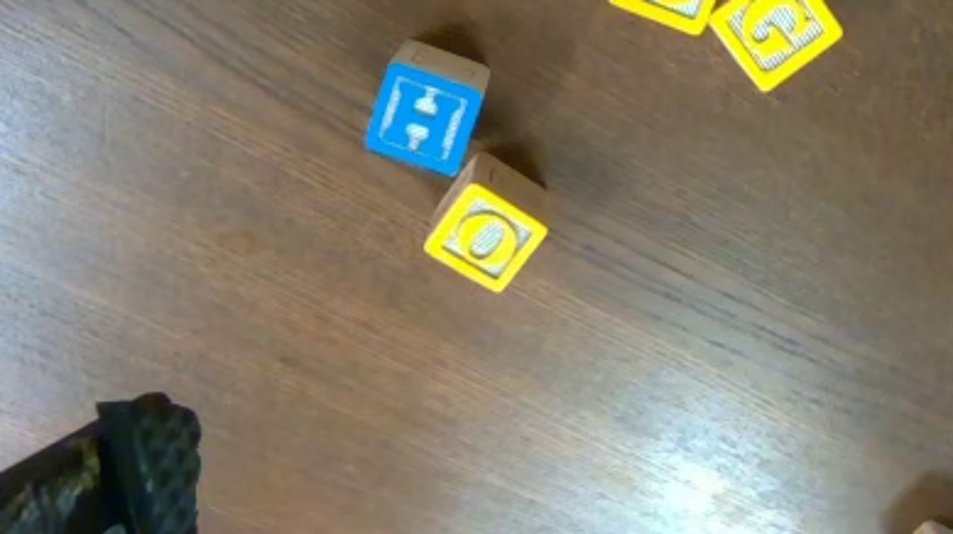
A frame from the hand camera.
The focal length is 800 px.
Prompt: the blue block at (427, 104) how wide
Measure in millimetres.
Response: The real-world width of the blue block at (427, 104) is close to 30 millimetres.

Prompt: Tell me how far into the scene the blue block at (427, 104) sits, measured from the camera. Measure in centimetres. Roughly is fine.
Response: The distance between the lens and the blue block at (427, 104) is 24 centimetres.

